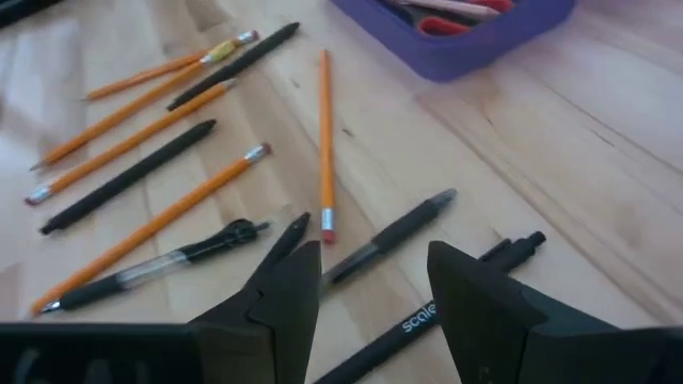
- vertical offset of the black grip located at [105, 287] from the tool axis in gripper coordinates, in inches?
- 2.6 inches down.
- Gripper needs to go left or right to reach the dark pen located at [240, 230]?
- Left.
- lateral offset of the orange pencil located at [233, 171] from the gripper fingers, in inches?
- 3.4 inches left.
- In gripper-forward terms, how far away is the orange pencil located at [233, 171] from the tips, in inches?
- 5.2 inches.
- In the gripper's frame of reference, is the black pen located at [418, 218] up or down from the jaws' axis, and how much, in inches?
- 0.8 inches down.
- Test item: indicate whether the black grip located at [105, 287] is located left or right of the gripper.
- Left.
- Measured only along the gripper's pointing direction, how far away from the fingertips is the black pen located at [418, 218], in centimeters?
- 7.4 centimeters.
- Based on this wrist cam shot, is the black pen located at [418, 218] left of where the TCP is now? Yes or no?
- No.
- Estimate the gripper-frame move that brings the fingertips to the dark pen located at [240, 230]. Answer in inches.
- 2.8 inches left, 1.4 inches down, 3.4 inches forward.
